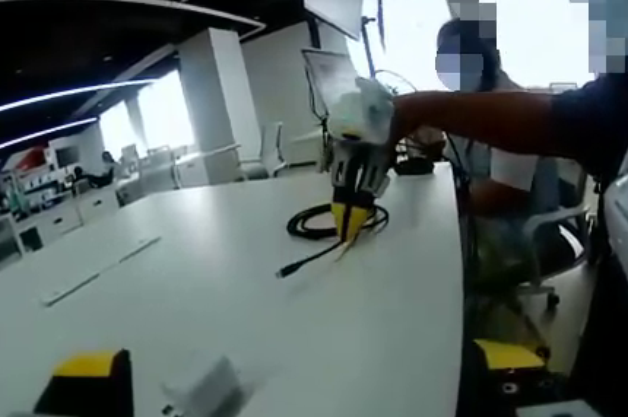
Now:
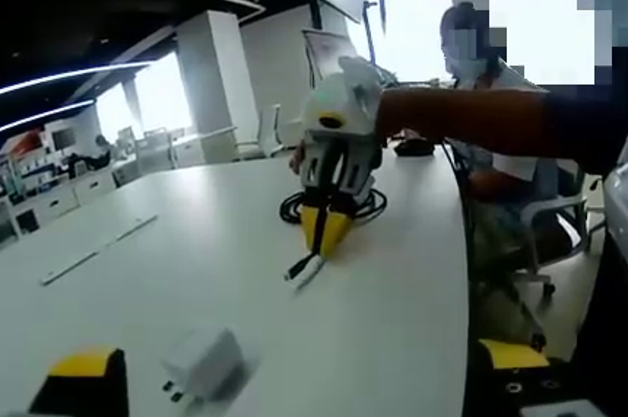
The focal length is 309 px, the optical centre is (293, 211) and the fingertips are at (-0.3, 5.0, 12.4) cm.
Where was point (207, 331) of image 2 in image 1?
[207, 356]
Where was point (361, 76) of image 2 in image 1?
[373, 97]
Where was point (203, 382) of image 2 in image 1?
[201, 407]
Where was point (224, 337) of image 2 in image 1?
[221, 364]
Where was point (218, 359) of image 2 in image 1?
[215, 385]
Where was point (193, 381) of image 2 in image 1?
[191, 405]
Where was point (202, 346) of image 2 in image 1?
[200, 371]
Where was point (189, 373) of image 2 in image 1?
[187, 398]
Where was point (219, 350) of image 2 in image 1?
[216, 376]
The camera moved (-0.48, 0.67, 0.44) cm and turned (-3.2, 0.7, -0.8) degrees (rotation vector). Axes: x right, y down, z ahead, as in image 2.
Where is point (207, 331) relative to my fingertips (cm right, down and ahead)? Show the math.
In image 1: (207, 356)
Lens distortion: too large to triangulate
Depth by eye ≈ 20.0 cm
Right of the camera ≈ -6.0 cm
Down from the camera ≈ 8.5 cm
Offset = (right, down, depth) - fingertips = (-6.0, 8.5, 20.0) - (-0.3, 5.0, 12.4) = (-5.7, 3.5, 7.6) cm
Would closing now pinch that exact spot? no
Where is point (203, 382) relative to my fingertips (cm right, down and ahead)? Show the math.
In image 1: (201, 407)
Lens distortion: too large to triangulate
Depth by eye ≈ 17.4 cm
Right of the camera ≈ -5.9 cm
Down from the camera ≈ 11.3 cm
Offset = (right, down, depth) - fingertips = (-5.9, 11.3, 17.4) - (-0.3, 5.0, 12.4) = (-5.6, 6.3, 5.0) cm
Would closing now pinch that exact spot? no
